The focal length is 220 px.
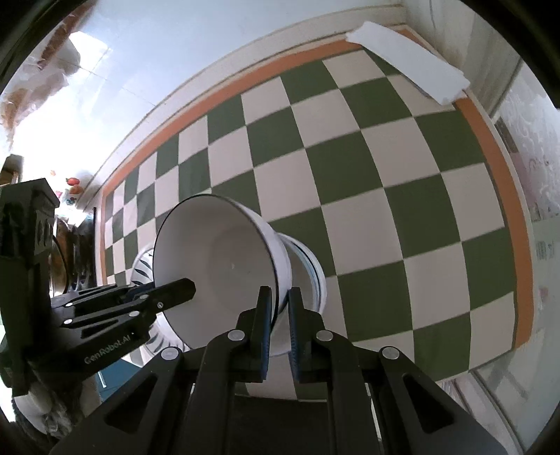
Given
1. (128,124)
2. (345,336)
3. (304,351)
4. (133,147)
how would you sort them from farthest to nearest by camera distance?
(133,147), (128,124), (345,336), (304,351)

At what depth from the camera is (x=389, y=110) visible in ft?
0.69

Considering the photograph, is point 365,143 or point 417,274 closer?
point 417,274

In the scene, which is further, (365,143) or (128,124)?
(128,124)

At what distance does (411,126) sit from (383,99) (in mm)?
53

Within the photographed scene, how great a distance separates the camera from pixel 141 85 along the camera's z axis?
0.28m

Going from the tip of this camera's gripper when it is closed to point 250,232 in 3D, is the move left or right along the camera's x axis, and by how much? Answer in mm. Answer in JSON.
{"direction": "left", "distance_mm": 20}

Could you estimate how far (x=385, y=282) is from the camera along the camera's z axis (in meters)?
0.20

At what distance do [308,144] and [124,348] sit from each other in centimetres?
26.8

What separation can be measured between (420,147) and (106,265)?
70.9cm

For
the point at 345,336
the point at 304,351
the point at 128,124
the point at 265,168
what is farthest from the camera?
the point at 128,124

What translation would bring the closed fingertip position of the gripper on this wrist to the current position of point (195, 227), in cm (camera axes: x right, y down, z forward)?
(-5.9, -4.3, 1.5)

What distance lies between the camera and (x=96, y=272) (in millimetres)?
499

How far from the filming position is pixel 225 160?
0.30 meters

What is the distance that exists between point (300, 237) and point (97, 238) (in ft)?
2.13

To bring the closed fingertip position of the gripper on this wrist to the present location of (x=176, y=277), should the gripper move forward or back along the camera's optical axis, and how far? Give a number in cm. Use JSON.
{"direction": "forward", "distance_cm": 2.5}

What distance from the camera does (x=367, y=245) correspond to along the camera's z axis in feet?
0.70

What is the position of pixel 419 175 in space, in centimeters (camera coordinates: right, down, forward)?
(15.3, -6.7, 19.4)

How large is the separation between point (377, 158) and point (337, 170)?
4.9 cm

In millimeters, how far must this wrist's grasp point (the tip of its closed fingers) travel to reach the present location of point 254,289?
25

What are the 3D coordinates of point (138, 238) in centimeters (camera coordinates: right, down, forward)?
(-28.9, 0.2, 38.2)

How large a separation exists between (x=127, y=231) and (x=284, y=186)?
38.4cm

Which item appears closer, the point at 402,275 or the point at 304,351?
the point at 304,351

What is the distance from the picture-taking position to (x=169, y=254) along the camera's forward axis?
14.9cm

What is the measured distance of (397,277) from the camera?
7.79 inches

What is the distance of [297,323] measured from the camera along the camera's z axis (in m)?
0.09

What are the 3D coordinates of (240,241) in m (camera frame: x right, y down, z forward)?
(-0.026, 0.003, 0.148)
